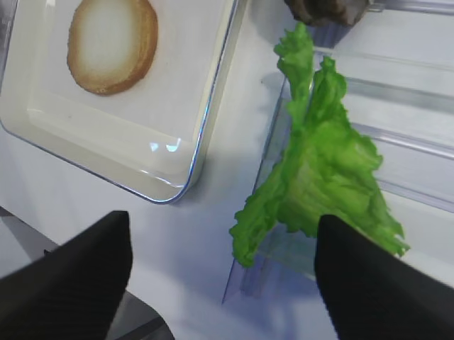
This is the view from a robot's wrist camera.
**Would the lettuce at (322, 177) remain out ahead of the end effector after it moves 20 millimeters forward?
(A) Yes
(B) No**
(A)

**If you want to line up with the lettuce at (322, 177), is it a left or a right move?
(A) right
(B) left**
(A)

